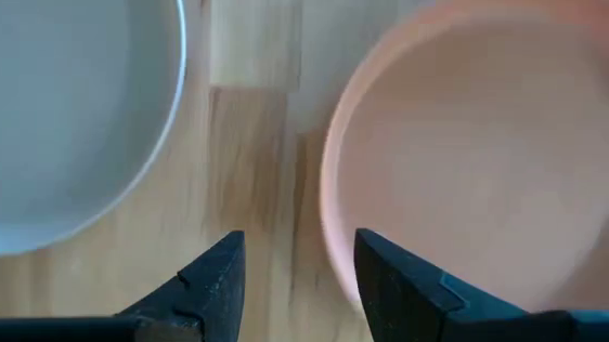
How far away along the pointing direction is the salmon plate at (479, 152) from the gripper fingertips (inches)? Approx. 3.1 inches.
Where does the salmon plate at (479, 152) sit laterally compared with the fingertips (inches)? It's 3.8 inches to the right.
How much up-down offset separates the salmon plate at (479, 152) from the TCP's approach line in the tool frame (inches)? 0.3 inches up in the wrist view.
